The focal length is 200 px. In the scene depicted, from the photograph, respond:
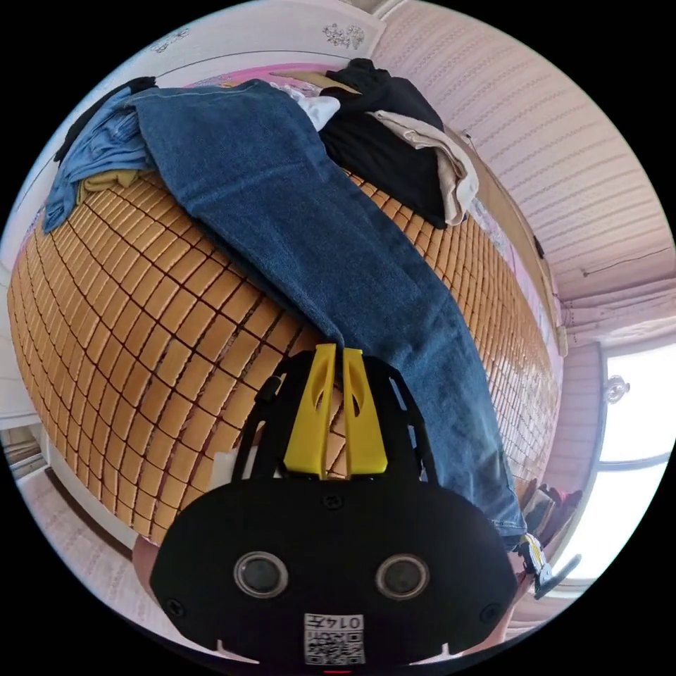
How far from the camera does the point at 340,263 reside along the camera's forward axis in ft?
0.649

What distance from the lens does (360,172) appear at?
9.11 inches

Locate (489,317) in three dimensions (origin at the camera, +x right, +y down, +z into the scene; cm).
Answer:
(30.3, -5.8, 34.0)

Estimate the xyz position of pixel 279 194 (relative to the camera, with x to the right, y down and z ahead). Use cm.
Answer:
(-7.0, -17.1, 18.1)

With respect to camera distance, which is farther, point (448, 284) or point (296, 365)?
point (448, 284)

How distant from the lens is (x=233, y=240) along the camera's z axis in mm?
152

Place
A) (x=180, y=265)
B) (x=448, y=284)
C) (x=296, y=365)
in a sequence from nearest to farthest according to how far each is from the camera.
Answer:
1. (x=296, y=365)
2. (x=180, y=265)
3. (x=448, y=284)

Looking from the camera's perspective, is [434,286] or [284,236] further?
[434,286]

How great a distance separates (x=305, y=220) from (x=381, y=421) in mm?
208

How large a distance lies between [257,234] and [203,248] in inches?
2.21

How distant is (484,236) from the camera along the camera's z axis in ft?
1.308

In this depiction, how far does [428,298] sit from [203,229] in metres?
0.264

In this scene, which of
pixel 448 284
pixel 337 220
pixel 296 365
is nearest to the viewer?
pixel 296 365

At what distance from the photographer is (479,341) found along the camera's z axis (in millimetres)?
312

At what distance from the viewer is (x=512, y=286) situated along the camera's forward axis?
42.8 centimetres

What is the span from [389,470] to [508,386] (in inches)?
18.97

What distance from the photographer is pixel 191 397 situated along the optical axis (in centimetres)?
13.3

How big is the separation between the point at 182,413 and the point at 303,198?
25.0 cm

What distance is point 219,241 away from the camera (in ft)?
0.500

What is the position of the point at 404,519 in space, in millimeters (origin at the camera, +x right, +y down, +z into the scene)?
(17, 47, 40)

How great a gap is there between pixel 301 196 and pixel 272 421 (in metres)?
0.236

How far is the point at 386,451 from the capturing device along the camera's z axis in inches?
2.54

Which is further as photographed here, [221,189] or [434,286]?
[434,286]
